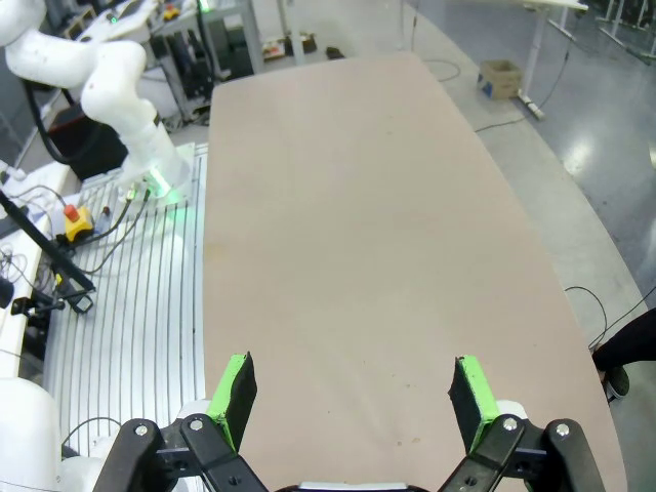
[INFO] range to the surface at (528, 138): 2.0 m
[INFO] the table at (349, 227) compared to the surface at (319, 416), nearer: the surface at (319, 416)
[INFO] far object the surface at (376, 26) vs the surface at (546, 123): the surface at (376, 26)
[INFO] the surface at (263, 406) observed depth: 0.5 m
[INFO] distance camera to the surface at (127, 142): 0.8 m
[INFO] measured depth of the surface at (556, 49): 2.7 m
